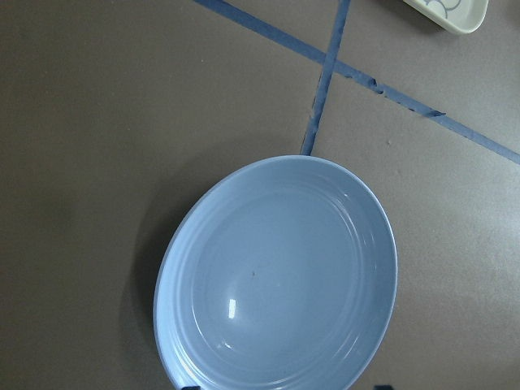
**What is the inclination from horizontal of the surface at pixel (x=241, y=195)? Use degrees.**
Around 34 degrees

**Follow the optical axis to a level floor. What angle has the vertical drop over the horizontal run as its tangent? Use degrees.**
Around 64 degrees

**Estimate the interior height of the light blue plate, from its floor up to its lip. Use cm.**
Around 2.2 cm

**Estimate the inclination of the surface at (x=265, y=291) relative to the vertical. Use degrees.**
Around 89 degrees

